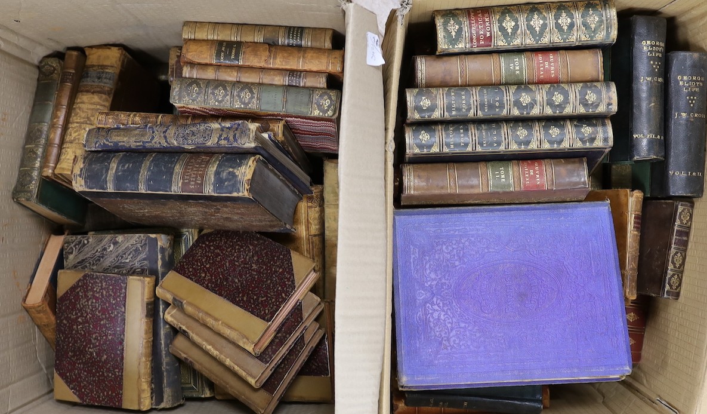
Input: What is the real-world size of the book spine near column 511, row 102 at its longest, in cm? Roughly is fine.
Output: 22 centimetres
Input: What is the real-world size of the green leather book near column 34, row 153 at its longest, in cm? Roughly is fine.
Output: 19 centimetres
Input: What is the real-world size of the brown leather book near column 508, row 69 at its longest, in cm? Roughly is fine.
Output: 20 centimetres
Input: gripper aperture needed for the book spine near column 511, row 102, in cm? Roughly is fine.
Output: 3 centimetres
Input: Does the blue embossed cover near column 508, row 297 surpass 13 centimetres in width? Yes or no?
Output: yes
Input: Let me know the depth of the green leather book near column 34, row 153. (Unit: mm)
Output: 664 millimetres
